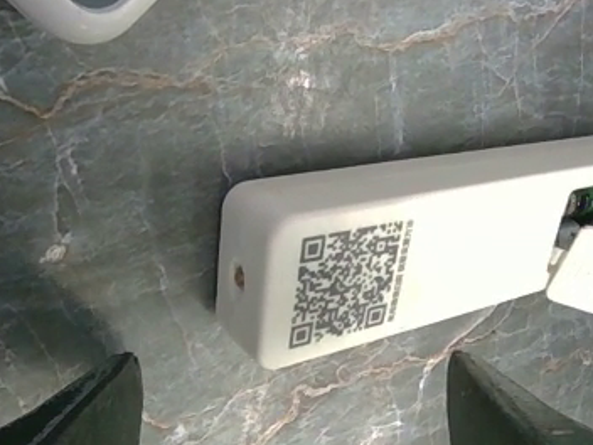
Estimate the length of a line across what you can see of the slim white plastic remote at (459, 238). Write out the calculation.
True span ≈ 3.8 cm
Edge pixels: (448, 156), (469, 311)
Apparent span = √((469 − 448)² + (311 − 156)²) = 156 px
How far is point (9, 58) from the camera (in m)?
0.114
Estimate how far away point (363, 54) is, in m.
0.153
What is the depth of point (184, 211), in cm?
14.5
